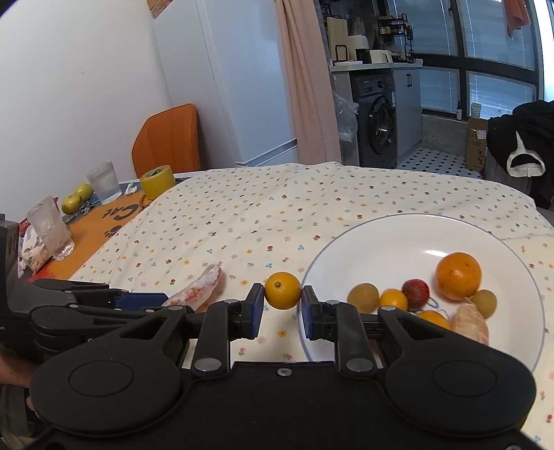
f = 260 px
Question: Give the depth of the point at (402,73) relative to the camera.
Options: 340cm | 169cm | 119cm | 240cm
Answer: 169cm

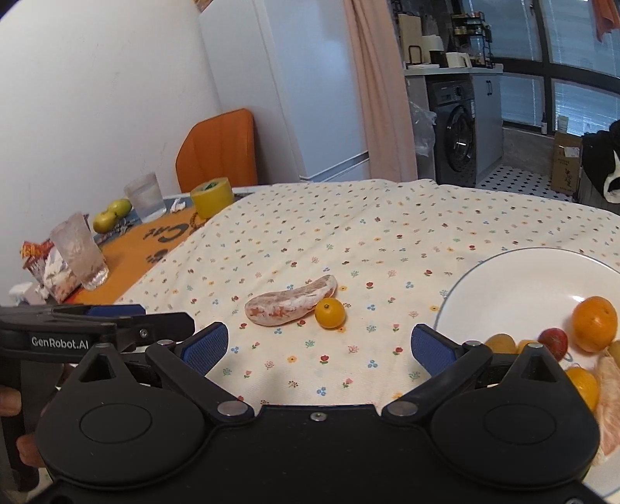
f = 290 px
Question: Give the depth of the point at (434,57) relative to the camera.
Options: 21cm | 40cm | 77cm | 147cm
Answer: 147cm

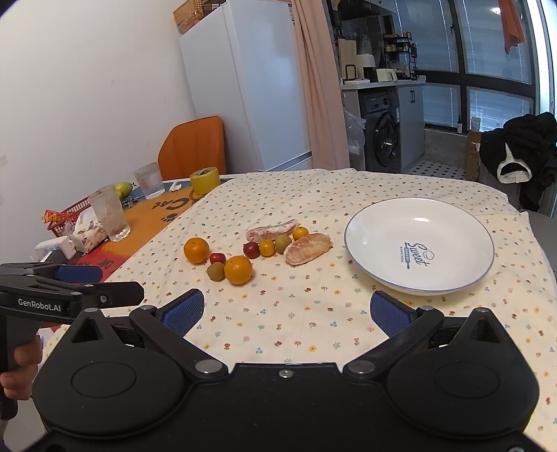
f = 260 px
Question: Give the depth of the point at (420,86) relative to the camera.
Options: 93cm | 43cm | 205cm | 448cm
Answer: 205cm

